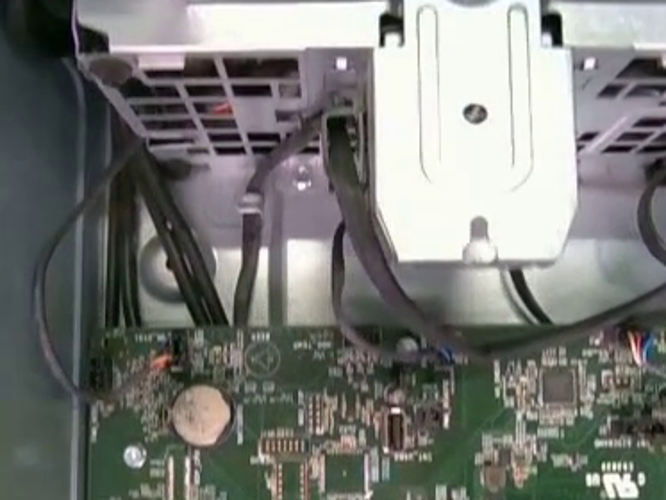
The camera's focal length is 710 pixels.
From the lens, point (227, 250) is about 26.7 centimeters away.
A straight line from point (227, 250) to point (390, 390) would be 8.0 centimeters long.
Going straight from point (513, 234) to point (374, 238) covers 3.4 centimeters.
